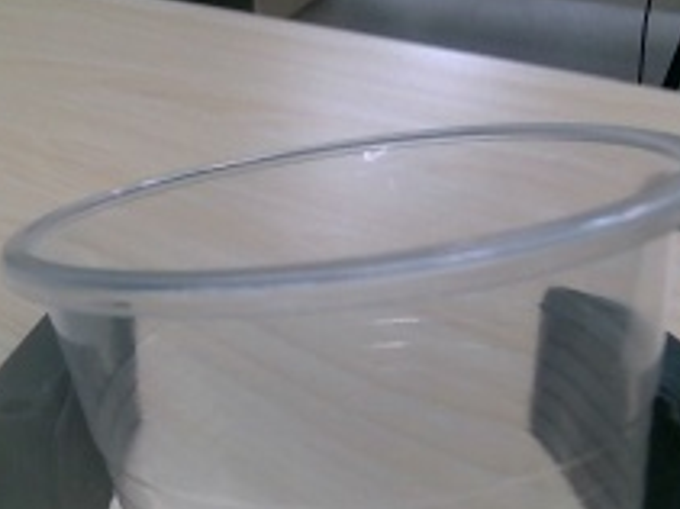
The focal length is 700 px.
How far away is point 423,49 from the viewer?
42.0 centimetres

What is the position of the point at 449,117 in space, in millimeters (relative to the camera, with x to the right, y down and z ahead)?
(54, -68, 362)

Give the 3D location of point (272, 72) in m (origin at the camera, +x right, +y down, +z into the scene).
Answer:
(-0.040, -0.105, 0.408)

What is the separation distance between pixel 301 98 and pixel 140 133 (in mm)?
89

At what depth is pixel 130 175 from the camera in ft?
1.099

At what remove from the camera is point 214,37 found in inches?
17.77

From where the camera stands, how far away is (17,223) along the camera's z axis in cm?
30.9

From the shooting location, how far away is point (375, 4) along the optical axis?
208.5 centimetres

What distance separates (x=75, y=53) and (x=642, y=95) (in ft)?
1.094

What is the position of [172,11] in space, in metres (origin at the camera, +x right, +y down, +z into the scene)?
(-0.117, -0.169, 0.486)

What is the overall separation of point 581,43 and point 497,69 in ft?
4.746

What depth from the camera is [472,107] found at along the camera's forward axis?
36.7 cm

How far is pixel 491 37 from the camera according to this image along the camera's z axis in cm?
186.4

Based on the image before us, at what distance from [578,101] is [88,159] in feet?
0.815

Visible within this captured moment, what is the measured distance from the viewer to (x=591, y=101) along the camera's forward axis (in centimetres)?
36.6

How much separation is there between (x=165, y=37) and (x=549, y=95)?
24.3 centimetres

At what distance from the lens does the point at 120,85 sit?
0.408 metres

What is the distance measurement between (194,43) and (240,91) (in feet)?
0.252
